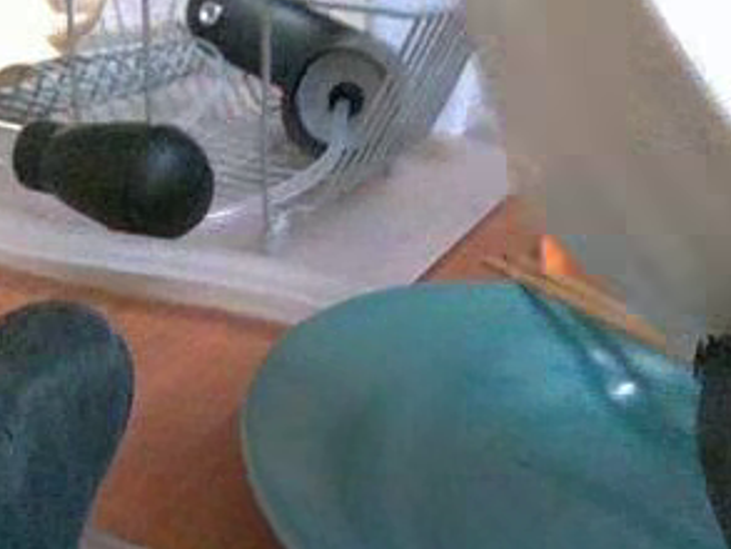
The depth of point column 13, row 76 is 0.465 m.
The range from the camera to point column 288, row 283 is 0.384 m.
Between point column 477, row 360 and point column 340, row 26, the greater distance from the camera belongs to point column 340, row 26.
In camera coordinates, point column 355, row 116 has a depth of 0.537 m.
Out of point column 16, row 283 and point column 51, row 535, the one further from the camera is point column 16, row 283.
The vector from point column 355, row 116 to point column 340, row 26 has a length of 0.082 m.
